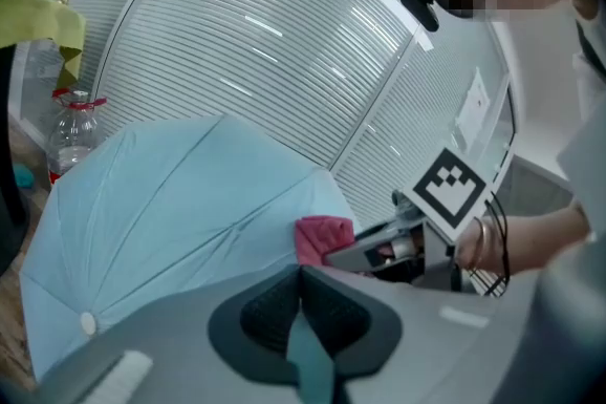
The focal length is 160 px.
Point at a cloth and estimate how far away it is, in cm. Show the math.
Location: (318, 236)
Opposite edges: (324, 216), (324, 255)
Span in pixels = 255 - 216 = 39 px
Actual span ≈ 4.7 cm
Depth = focal length × actual span / span in pixels = 160 × 4.7 / 39 = 19.3 cm
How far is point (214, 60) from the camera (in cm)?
44.1
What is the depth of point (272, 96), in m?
0.532
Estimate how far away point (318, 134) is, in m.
0.619
